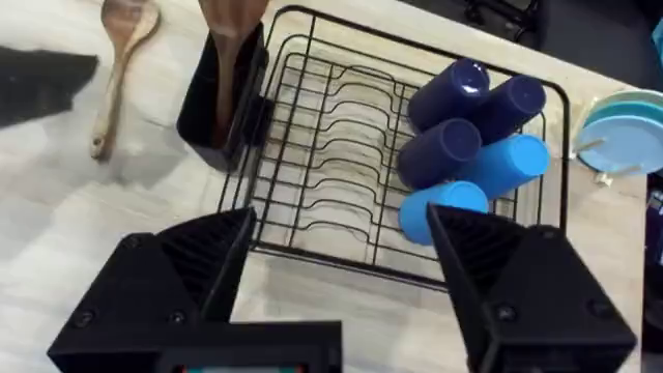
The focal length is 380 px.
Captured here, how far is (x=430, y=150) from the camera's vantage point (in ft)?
1.510

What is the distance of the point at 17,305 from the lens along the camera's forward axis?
16.63 inches

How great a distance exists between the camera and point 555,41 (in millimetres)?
1389

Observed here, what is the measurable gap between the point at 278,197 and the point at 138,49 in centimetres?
28.1

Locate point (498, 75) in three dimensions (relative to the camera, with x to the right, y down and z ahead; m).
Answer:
(0.276, -0.180, 0.640)

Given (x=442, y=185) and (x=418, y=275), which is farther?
(x=418, y=275)

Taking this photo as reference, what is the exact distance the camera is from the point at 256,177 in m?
0.511

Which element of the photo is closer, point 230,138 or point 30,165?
point 230,138

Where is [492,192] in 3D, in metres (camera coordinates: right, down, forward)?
(0.214, 0.015, 0.517)

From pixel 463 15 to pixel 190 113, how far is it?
1850mm

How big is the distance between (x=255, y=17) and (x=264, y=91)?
0.183 m

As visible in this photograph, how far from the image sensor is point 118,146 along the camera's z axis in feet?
1.588

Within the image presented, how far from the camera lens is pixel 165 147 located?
49.6 cm

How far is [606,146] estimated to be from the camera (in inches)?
23.67

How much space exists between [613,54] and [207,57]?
1596mm

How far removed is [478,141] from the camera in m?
0.450

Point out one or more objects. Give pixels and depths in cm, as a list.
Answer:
- teal plate (627, 131): 57.0 cm
- spoon (122, 41): 51.0 cm
- rack (342, 155): 54.5 cm

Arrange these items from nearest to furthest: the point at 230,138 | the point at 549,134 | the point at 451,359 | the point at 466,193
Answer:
the point at 230,138
the point at 466,193
the point at 451,359
the point at 549,134
